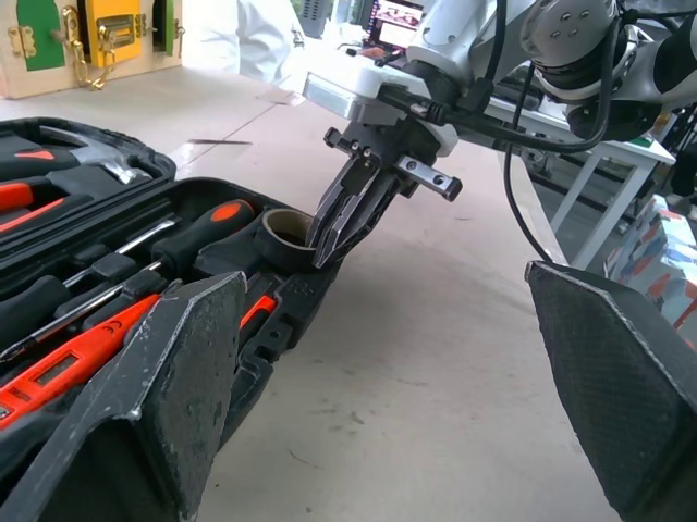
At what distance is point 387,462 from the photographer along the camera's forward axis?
202 mm

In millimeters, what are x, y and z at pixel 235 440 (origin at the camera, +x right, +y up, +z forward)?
(-50, -80, 192)

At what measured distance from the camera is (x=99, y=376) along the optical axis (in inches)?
2.36

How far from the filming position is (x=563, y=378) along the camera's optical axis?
0.085 metres

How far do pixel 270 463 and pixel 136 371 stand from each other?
0.483 ft

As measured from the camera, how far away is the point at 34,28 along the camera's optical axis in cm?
40.2

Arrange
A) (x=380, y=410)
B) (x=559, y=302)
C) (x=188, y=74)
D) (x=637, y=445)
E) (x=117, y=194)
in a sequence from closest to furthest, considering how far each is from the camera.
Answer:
(x=637, y=445), (x=559, y=302), (x=380, y=410), (x=117, y=194), (x=188, y=74)

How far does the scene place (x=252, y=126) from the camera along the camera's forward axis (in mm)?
501

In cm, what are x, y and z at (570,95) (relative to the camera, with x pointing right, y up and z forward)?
(16.2, 12.3, 31.0)

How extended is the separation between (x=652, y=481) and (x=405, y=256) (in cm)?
30.0

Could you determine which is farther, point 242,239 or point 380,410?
point 242,239

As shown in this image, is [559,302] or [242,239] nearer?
[559,302]

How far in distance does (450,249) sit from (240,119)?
0.299 metres

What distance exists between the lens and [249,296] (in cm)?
24.8

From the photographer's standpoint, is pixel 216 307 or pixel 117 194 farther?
pixel 117 194

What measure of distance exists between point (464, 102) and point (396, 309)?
0.140m

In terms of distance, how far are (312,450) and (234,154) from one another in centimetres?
31.6

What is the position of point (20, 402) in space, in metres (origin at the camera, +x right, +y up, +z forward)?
(-0.124, -0.053, 0.160)

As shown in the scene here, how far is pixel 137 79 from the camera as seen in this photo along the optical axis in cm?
52.4

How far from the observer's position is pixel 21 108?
392 mm

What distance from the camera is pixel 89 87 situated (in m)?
0.463

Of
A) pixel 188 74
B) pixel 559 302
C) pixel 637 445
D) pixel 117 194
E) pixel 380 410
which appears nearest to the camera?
pixel 637 445

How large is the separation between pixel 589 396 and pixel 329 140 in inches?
9.41
